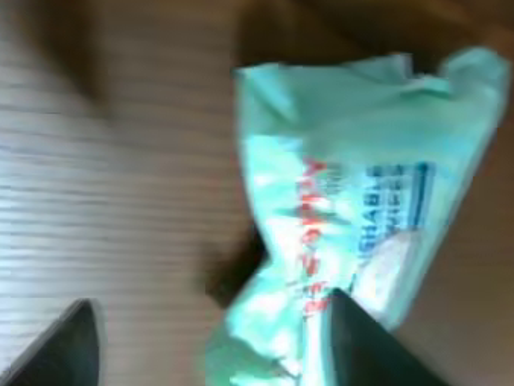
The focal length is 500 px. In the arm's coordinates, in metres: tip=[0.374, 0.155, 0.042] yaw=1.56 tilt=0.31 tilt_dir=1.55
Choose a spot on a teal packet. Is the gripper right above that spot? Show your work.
Teal packet: pixel (365, 136)
Spot straight below the gripper: (144, 203)
Offset right in the picture ≈ 0.048 m
Offset up in the picture ≈ 0.028 m
Picture right, in the arm's axes = (cos(yaw), sin(yaw)) = (cos(1.56), sin(1.56)) = (0.011, 1.000)
Picture up, in the arm's axes = (-sin(yaw), cos(yaw)) = (-1.000, 0.011)
Move = offset right × picture right + offset up × picture up = 0.048 × (0.011, 1.000) + 0.028 × (-1.000, 0.011) = (-0.027, 0.048) m
Target = tip + move = (0.374, 0.155) + (-0.027, 0.048) = (0.347, 0.203) m
Length of the move = √((-0.027)² + 0.048²) = 0.055 m
Lined up (within 0.02 m)? 0.055 ≥ 0.02, so no
